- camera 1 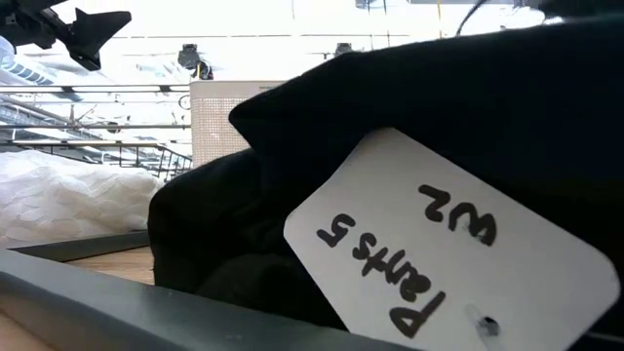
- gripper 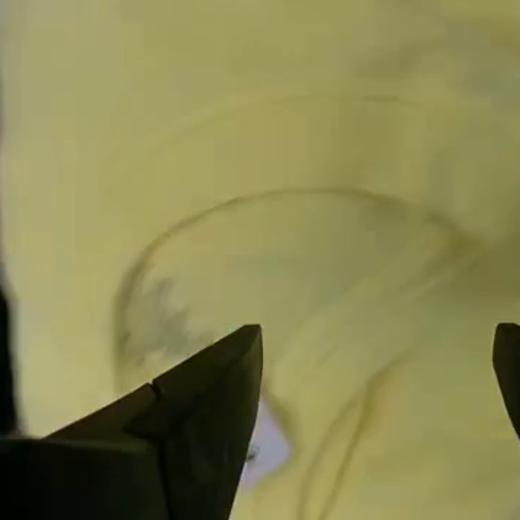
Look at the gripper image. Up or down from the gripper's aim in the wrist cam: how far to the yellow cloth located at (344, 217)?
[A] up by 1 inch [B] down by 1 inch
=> A
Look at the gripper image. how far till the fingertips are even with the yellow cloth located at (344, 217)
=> 1 inch
